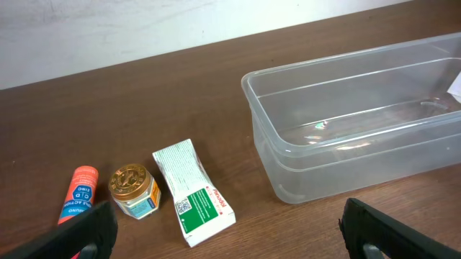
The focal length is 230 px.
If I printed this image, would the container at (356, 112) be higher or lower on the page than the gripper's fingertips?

Higher

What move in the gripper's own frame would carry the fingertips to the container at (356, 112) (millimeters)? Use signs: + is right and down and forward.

+186, +57, +253

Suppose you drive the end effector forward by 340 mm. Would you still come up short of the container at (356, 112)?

No

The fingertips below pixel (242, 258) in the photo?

No

